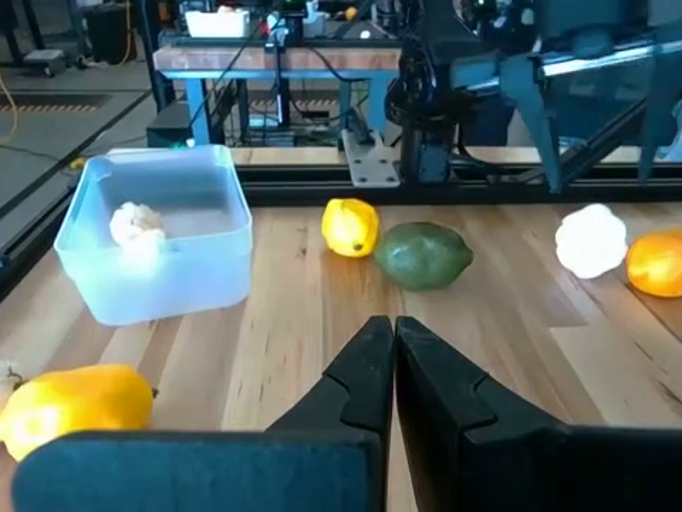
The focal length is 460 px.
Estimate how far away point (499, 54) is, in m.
0.31
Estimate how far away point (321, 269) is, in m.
0.39
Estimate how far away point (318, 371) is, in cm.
29.5
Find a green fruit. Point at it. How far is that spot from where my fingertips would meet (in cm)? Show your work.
Where the fingertips would meet: at (396, 340), depth ≈ 11.0 cm
Green fruit: at (422, 255), depth ≈ 34.8 cm
Forward = object depth - fingertip depth = 34.8 - 11.0 = 23.8 cm
Right of the fingertips ≈ 4.2 cm
Down from the fingertips ≈ -2.2 cm
Straight-line distance = √(forward² + right² + down²) = √(23.8² + 4.2² + (-2.2)²) = 24.3 cm
